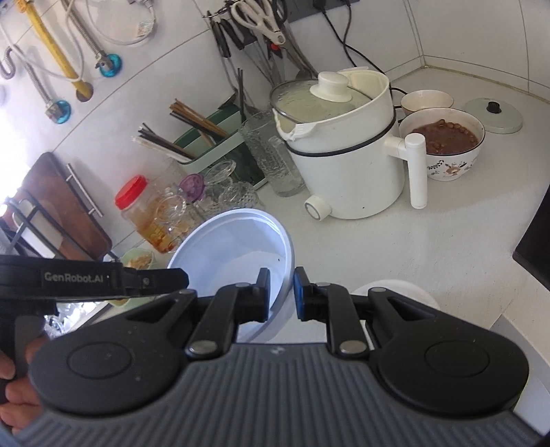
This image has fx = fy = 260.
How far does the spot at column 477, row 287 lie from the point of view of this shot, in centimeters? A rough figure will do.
22

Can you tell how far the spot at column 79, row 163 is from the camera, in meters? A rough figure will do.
0.45

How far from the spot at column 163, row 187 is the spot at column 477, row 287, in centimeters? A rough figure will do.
56

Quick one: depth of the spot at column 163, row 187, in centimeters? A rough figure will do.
48

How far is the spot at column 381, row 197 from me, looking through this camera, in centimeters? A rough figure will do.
35

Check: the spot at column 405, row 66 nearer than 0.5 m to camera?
No

